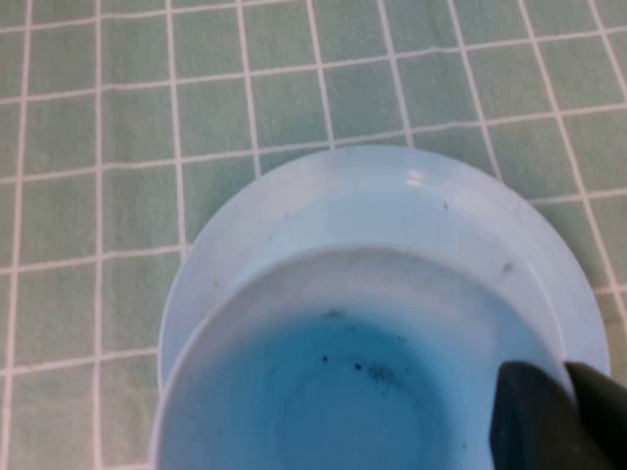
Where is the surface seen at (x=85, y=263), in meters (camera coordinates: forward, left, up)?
(0.289, 0.107, -0.011)

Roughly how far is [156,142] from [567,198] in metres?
0.214

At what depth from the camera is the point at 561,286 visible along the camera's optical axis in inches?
10.79

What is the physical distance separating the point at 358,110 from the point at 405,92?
1.09 inches

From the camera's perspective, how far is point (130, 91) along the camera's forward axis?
0.325 metres

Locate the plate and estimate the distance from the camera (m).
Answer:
(392,195), 0.293 m

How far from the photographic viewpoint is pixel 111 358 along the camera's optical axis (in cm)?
27.2

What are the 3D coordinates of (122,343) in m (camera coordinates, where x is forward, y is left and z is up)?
(0.275, 0.084, -0.047)

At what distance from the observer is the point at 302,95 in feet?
1.056

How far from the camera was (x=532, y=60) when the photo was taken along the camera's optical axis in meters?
0.329

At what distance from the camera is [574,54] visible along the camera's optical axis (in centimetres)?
33.2

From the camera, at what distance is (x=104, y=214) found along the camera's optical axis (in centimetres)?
29.9

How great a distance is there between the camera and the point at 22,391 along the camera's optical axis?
268 mm

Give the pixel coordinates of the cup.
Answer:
[334,382]

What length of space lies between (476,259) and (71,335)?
0.633 feet

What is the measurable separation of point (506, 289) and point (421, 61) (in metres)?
0.136
